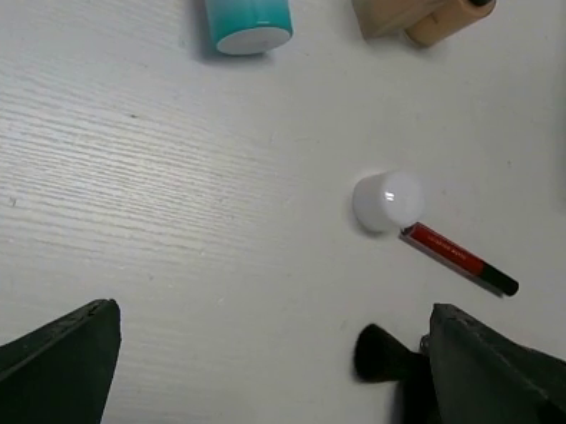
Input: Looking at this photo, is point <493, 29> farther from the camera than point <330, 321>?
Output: yes
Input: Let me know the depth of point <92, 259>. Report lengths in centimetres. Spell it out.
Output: twenty-eight centimetres
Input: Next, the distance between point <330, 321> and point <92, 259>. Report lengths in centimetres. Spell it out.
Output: fourteen centimetres
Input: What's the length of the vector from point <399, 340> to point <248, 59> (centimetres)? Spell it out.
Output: twenty centimetres
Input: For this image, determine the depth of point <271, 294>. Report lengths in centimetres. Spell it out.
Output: thirty-two centimetres
